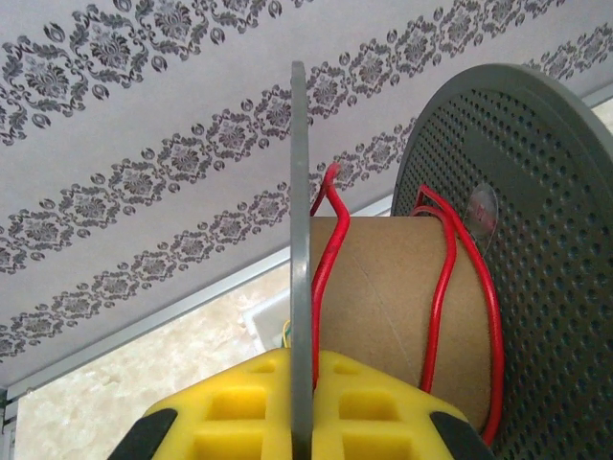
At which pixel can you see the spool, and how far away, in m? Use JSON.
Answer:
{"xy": [383, 307], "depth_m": 0.113}

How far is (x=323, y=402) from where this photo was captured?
0.221ft

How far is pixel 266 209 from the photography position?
1.747 feet

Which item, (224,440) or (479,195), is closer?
(224,440)

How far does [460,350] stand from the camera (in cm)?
11.2

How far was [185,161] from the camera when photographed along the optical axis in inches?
16.93

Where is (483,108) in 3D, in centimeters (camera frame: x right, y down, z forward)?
(5.9, -4.0, 12.0)

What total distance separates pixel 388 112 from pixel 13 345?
610 millimetres

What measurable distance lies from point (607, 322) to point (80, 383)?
62.2 centimetres

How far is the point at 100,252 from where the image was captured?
47.3 cm

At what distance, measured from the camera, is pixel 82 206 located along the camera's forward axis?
41.9 cm

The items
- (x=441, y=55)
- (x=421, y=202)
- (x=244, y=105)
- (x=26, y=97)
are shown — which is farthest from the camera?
(x=441, y=55)

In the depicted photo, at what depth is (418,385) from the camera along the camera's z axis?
111 mm

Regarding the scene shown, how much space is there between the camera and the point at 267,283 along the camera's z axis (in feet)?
1.800

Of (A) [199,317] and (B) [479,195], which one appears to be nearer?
(B) [479,195]

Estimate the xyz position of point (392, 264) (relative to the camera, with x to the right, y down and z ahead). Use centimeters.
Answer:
(2.9, 1.0, 11.9)

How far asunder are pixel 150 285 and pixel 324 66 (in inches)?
15.05

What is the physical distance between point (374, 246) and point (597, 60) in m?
0.684

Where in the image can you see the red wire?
(442, 288)
